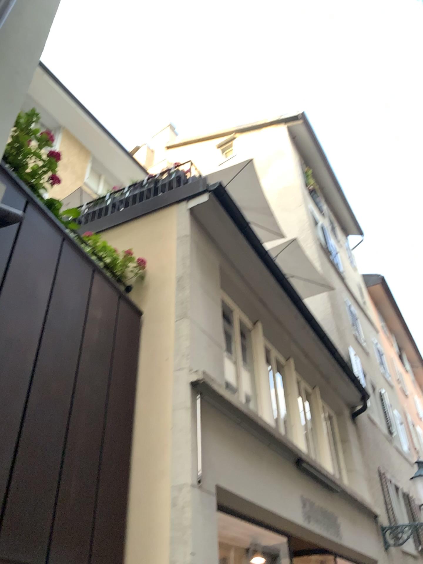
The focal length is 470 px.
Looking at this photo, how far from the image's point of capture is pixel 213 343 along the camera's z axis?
15.9 ft

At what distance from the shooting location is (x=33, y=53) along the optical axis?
137 inches

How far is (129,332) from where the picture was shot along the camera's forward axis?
14.5 ft

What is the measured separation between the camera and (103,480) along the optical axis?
11.3 ft

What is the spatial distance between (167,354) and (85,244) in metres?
1.36

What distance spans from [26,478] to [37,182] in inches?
85.6

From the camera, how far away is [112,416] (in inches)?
148

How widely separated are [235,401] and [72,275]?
201cm

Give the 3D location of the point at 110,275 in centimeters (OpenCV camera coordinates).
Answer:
(-101, -5, 468)

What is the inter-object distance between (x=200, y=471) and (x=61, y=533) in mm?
1236

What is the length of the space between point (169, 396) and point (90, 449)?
82cm

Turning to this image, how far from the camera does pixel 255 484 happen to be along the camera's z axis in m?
4.57

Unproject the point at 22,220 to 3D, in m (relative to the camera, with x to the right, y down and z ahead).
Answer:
(-1.32, -0.42, 3.28)

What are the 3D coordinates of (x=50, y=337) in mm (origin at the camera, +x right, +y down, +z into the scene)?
(-1118, 390, 3268)

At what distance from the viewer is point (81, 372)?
3516 millimetres

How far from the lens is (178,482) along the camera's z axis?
358 centimetres

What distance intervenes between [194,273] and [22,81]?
2.31 meters

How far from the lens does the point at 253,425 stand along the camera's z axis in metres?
4.88
